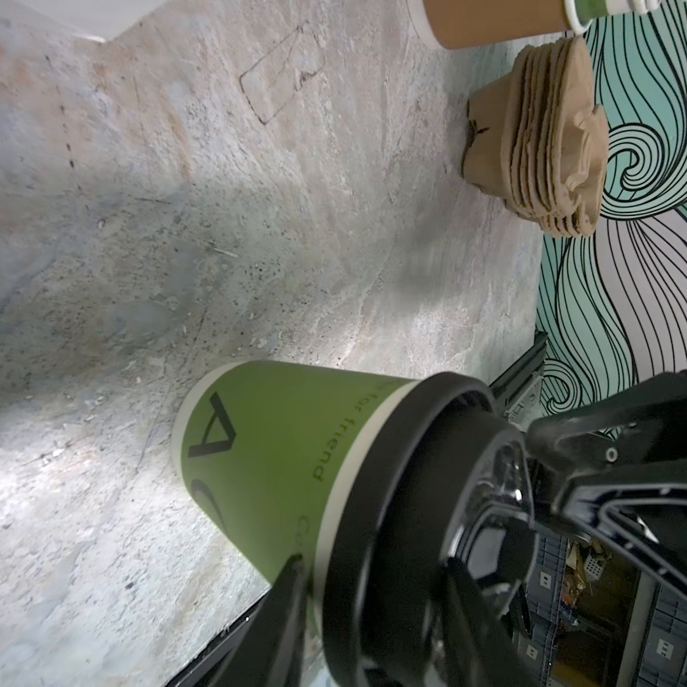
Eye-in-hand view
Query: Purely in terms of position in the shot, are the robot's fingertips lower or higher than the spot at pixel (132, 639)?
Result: higher
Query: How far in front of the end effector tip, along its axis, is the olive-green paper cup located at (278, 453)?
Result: approx. 2.7 cm
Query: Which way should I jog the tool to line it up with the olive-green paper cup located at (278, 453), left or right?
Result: left
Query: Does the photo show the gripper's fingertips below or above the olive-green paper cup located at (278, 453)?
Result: below
